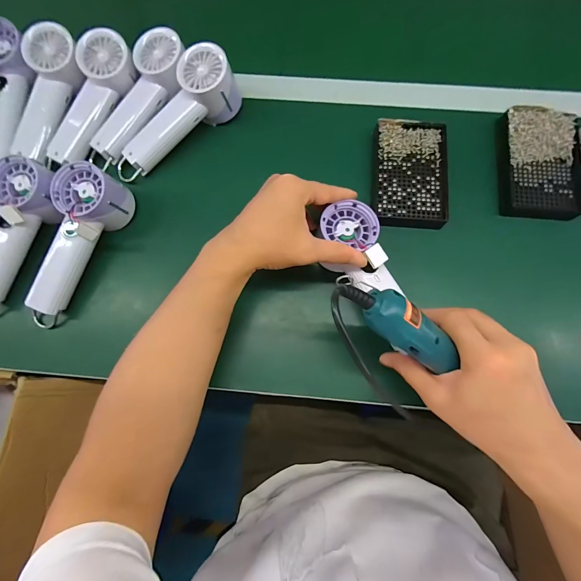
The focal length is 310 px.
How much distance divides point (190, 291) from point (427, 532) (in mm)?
337

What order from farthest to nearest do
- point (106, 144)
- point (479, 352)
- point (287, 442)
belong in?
point (287, 442)
point (106, 144)
point (479, 352)

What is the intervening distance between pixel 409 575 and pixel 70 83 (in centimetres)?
66.7

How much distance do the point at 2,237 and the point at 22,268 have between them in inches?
1.61

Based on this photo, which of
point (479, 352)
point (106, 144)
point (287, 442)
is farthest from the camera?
point (287, 442)

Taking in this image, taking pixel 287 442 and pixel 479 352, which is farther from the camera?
pixel 287 442

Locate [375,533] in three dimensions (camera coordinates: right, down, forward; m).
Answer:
(0.085, 0.245, 0.309)

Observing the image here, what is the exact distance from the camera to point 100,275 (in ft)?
1.24

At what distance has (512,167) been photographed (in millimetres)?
388

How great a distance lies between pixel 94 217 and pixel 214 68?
22.8cm

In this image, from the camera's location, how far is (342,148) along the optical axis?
0.47 meters

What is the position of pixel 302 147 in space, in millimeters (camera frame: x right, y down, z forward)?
(17, -214, 459)

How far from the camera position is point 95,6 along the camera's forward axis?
0.51 metres

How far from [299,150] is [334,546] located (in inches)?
19.15

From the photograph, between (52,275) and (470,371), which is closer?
(470,371)

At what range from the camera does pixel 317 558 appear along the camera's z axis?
0.28 m

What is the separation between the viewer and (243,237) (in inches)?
11.04

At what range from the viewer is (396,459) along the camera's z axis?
1.445ft

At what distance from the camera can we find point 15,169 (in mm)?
354

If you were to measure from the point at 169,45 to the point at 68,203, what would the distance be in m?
0.23

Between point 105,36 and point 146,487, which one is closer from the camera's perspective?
point 146,487

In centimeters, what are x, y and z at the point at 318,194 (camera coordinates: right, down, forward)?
(2.7, -9.4, 29.9)

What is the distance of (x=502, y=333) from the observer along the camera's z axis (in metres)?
0.25
